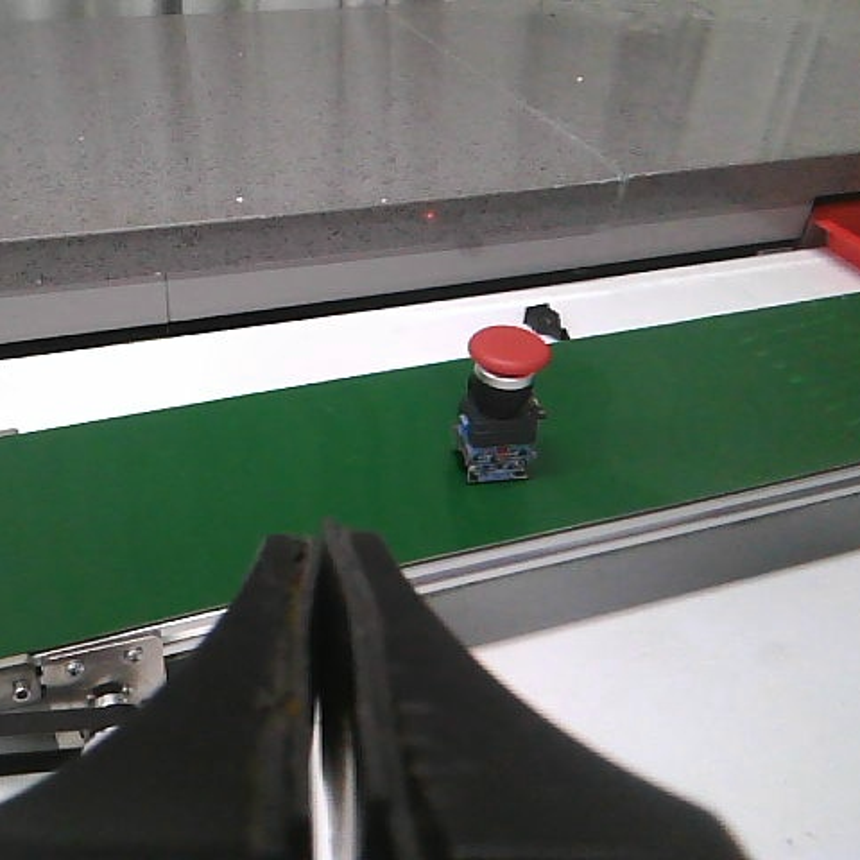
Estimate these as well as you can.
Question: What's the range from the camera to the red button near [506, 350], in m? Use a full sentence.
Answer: From where the picture was taken, the red button near [506, 350] is about 0.415 meters away.

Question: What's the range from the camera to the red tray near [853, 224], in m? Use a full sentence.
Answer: From where the picture was taken, the red tray near [853, 224] is about 0.812 meters away.

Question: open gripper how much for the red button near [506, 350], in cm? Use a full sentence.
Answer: The span of the red button near [506, 350] from edge to edge is 3.8 centimeters.

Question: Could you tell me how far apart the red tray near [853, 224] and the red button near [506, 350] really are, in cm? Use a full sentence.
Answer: Measured point to point, the red tray near [853, 224] and the red button near [506, 350] are 58.1 centimeters apart.

